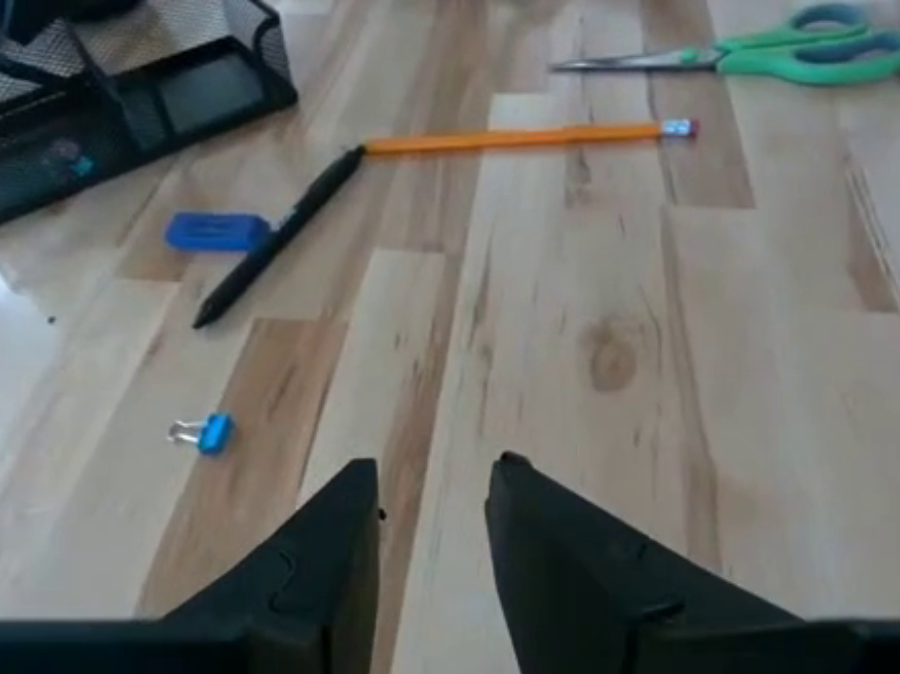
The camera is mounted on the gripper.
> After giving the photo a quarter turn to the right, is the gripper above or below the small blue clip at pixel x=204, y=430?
Below
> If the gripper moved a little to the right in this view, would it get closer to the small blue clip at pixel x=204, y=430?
No
